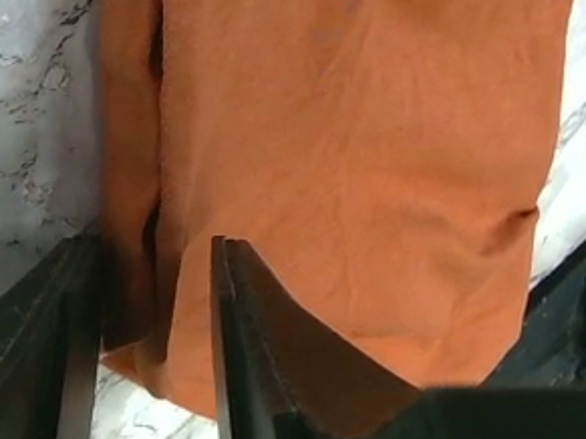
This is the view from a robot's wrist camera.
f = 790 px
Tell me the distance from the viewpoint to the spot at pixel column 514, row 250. The depth is 27.3 cm.
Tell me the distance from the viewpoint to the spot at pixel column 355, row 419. The depth is 7.0 cm.
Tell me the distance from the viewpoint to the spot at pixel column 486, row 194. The depth is 25.0 cm.
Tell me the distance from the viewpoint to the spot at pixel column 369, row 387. The depth is 8.0 cm.
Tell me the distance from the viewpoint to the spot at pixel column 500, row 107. The depth is 23.4 cm.
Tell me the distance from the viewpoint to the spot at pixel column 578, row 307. The depth is 39.5 cm.
